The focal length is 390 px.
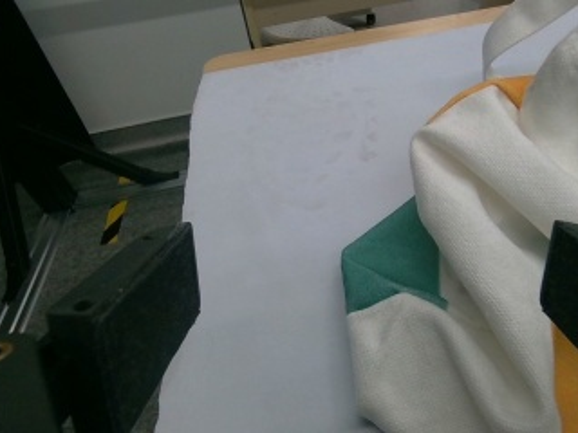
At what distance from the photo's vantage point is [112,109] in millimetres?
1407

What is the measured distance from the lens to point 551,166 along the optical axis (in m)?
0.12

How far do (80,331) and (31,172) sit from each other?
4.444ft

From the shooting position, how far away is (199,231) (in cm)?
23.1

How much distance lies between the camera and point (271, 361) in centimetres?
16.7

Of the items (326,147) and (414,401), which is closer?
(414,401)

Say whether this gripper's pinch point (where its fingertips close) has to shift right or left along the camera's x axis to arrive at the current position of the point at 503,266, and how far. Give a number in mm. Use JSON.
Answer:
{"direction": "right", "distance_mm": 47}

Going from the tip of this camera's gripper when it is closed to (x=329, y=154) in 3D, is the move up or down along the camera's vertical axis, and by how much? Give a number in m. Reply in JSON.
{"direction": "up", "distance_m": 0.048}

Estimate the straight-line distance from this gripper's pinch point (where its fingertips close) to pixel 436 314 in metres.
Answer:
0.05

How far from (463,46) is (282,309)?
12.25 inches

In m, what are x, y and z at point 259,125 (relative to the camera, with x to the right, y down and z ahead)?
(-0.022, -0.070, 0.304)

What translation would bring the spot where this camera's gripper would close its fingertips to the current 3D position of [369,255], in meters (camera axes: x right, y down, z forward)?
(0.015, 0.011, 0.062)

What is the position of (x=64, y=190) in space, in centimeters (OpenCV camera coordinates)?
(-70.0, -8.2, 129.1)

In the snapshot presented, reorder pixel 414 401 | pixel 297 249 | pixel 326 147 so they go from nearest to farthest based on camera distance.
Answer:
1. pixel 414 401
2. pixel 297 249
3. pixel 326 147

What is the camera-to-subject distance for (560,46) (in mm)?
130

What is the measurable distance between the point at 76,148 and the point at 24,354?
131.3cm

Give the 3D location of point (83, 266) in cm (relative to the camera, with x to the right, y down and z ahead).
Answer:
(-55.0, 13.4, 111.0)

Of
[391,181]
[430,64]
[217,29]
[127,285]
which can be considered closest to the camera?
[127,285]

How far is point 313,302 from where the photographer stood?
0.602 feet

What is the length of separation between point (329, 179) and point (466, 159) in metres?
0.11

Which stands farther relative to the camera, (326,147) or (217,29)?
(217,29)

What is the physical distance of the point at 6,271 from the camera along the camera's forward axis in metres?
1.09

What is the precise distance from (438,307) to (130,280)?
104mm

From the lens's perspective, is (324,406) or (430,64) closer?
(324,406)

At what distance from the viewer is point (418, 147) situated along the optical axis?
0.16 meters

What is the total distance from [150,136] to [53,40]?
398 mm

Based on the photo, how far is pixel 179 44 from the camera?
1.30 metres
